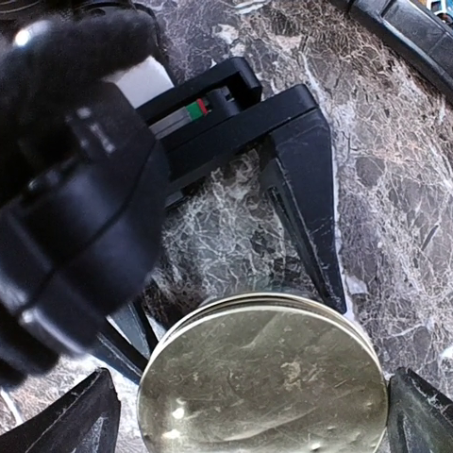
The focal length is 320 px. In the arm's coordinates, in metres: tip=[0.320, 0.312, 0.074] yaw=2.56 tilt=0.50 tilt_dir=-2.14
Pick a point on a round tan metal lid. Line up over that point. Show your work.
Round tan metal lid: at (260, 377)
Going straight down, the gripper lands at: (251, 391)
Gap right in the image ≈ 0.003 m
Gap up in the image ≈ 0.009 m
Image right, in the arm's axes = (cos(yaw), sin(yaw)) = (cos(2.56), sin(2.56)) = (-0.836, 0.549)
Image up, in the arm's axes = (-sin(yaw), cos(yaw)) = (-0.549, -0.836)
Move = gap right × image right + gap up × image up = 0.003 × (-0.836, 0.549) + 0.009 × (-0.549, -0.836) = (-0.007, -0.006) m
New position = tip + move = (0.320, 0.312) + (-0.007, -0.006) = (0.313, 0.306) m
Distance to move = √((-0.007)² + (-0.006)²) = 0.009 m
Lined up already (within 0.02 m)? 0.009 < 0.02, so yes
